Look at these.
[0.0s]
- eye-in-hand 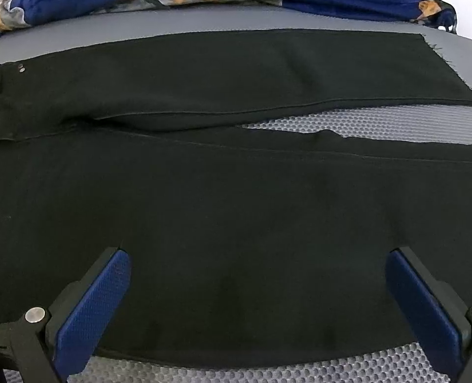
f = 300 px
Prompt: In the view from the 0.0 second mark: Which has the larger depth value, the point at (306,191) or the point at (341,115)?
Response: the point at (341,115)

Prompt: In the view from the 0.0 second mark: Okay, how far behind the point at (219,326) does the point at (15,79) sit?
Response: approximately 16.6 cm

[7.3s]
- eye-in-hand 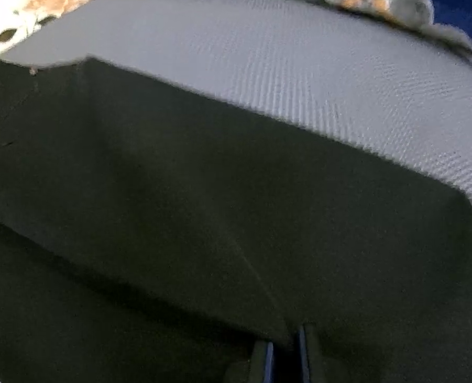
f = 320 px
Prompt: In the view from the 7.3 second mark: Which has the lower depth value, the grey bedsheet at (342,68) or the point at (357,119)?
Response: the point at (357,119)

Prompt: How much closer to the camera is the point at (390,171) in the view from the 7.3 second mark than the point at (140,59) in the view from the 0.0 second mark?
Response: 17.7 cm

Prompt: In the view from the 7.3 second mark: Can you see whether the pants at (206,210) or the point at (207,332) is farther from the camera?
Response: the pants at (206,210)

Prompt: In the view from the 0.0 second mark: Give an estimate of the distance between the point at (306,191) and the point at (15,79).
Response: approximately 43.4 cm

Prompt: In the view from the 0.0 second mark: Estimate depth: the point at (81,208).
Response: approximately 22.8 cm

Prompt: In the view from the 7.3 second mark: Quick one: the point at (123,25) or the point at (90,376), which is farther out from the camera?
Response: the point at (123,25)

